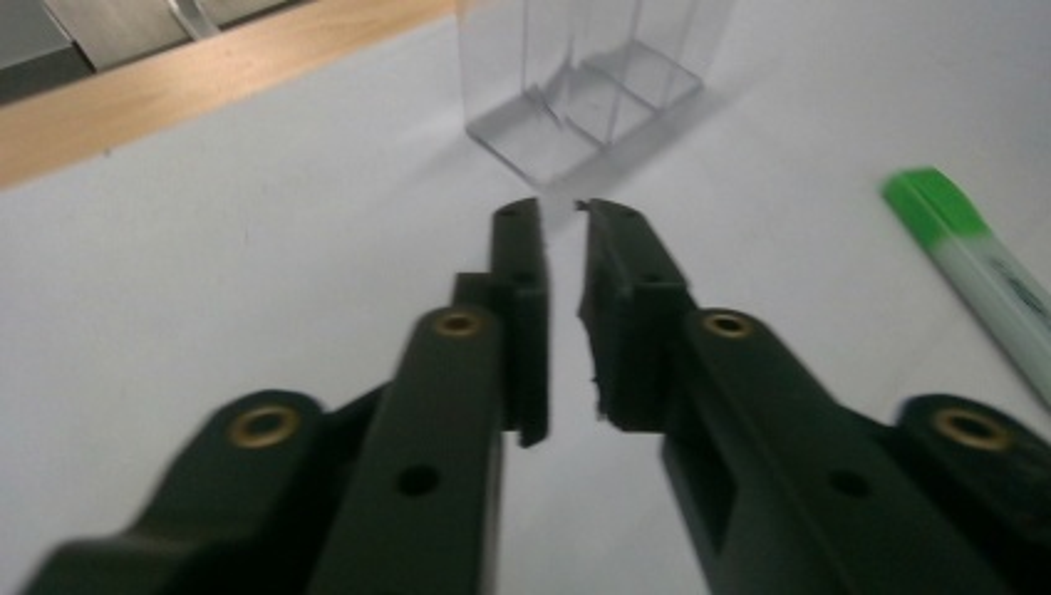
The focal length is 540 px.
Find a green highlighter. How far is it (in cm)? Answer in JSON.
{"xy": [1010, 301], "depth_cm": 20.2}
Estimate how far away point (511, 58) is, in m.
0.233
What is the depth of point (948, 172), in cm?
26.2
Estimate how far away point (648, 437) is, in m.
0.183
